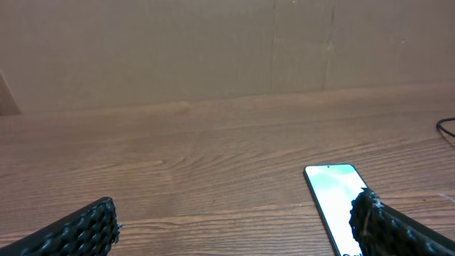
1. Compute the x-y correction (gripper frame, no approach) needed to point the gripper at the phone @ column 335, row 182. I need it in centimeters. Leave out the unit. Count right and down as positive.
+15.1, +13.6
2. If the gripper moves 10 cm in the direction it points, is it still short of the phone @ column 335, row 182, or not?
yes
